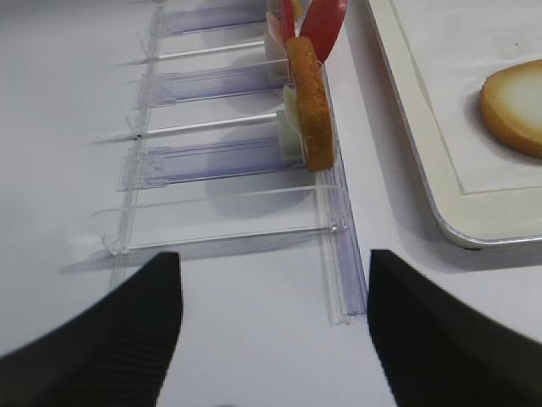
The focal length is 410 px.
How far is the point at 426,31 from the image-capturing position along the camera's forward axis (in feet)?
1.31

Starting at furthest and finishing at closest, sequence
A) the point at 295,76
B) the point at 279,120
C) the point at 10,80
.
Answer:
1. the point at 10,80
2. the point at 279,120
3. the point at 295,76

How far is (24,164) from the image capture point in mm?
373

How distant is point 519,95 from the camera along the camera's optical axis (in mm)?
315

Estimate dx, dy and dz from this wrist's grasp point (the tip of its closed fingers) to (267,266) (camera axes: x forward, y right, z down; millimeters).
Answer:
(171, -4, 30)

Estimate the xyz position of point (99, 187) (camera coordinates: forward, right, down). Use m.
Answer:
(0.348, -0.144, 0.003)

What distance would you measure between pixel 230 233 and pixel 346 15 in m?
0.27

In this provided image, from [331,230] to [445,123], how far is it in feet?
0.43

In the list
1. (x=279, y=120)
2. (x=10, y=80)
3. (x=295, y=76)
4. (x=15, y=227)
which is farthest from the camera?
(x=10, y=80)

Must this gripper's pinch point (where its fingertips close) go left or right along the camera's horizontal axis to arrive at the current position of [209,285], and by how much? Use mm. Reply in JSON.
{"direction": "left", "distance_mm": 45}

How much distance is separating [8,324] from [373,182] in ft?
0.93

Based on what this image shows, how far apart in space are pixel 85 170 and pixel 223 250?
0.15 m

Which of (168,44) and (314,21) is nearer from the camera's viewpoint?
(314,21)

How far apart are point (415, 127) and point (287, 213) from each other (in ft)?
0.39

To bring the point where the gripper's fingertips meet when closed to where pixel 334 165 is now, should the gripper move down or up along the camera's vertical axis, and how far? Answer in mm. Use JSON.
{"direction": "up", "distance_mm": 42}

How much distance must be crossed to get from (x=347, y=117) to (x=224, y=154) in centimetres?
11.0

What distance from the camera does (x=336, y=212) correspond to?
0.31 meters

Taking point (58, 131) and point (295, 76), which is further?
point (58, 131)

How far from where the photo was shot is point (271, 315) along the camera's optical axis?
27.4cm

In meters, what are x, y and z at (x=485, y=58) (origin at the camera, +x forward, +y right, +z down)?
(0.375, 0.192, -0.113)

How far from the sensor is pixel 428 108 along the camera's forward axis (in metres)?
0.34

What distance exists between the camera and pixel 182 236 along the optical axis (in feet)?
1.02

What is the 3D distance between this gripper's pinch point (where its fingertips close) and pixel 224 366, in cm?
16.5

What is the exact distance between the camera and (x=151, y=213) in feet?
1.07

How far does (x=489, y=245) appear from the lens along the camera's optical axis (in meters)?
0.26

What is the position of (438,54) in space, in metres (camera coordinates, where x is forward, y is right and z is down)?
(0.381, 0.151, -0.118)

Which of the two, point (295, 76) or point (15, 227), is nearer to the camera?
point (295, 76)
